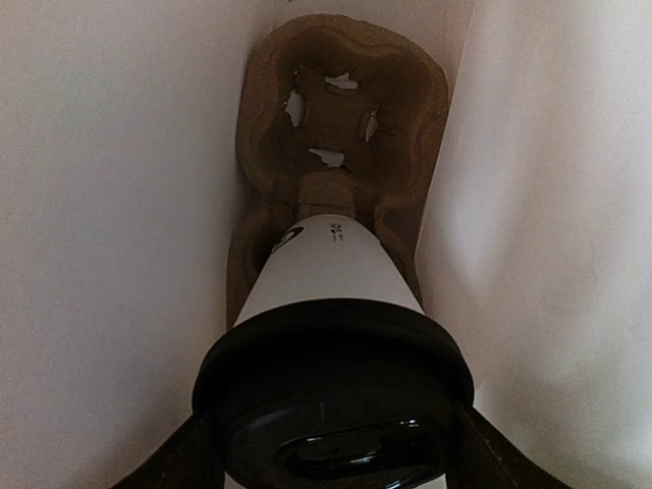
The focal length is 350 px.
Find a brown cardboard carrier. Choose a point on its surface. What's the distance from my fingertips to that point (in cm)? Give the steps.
Where the fingertips would meet: at (336, 427), depth ≈ 9.2 cm
Brown cardboard carrier: at (383, 177), depth ≈ 20.5 cm
Ahead = object depth - fingertip depth = 20.5 - 9.2 = 11.3 cm
Right of the fingertips ≈ 3.0 cm
Down from the fingertips ≈ -9.3 cm
Total distance = √(ahead² + right² + down²) = √(11.3² + 3.0² + (-9.3)²) = 14.9 cm
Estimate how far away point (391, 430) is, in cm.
7.6
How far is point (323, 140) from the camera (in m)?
0.215
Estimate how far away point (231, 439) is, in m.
0.073
